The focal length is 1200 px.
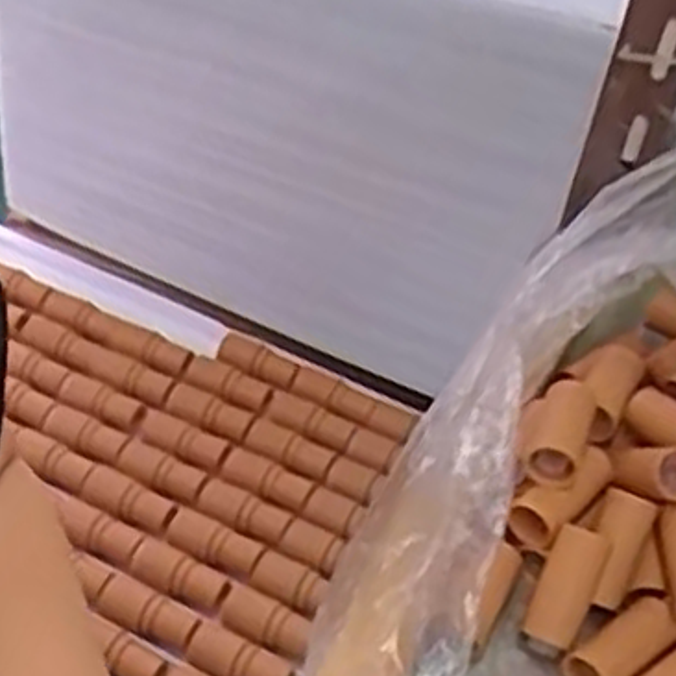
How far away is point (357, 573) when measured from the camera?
42.8 centimetres

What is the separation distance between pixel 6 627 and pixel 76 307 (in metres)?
0.515

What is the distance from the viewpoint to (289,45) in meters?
0.774

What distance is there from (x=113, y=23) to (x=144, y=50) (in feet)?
0.094

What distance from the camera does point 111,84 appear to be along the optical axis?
0.862 metres

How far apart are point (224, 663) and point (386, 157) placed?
13.47 inches

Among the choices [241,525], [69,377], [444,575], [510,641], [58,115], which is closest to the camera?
[444,575]

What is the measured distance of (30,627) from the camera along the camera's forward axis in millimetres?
338

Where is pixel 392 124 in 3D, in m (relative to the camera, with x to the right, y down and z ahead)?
(0.034, -0.136, 0.779)

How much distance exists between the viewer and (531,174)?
76.0 centimetres

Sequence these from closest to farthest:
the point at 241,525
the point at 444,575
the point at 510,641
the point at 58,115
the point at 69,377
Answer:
1. the point at 444,575
2. the point at 510,641
3. the point at 241,525
4. the point at 69,377
5. the point at 58,115

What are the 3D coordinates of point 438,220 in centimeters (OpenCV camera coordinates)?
(6.5, -7.7, 80.4)

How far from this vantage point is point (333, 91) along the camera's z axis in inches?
30.65

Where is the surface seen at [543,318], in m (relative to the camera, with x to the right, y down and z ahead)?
(0.078, -0.007, 0.467)

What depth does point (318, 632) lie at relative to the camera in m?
0.422

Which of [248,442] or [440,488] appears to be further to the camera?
[248,442]

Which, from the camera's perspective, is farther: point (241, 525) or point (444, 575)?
point (241, 525)

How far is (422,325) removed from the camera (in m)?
0.863

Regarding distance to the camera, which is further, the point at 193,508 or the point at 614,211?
the point at 193,508

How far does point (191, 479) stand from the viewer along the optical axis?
728mm

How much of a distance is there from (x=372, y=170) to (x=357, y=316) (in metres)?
0.134

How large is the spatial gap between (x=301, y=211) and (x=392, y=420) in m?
0.174

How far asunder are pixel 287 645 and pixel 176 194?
0.387 metres
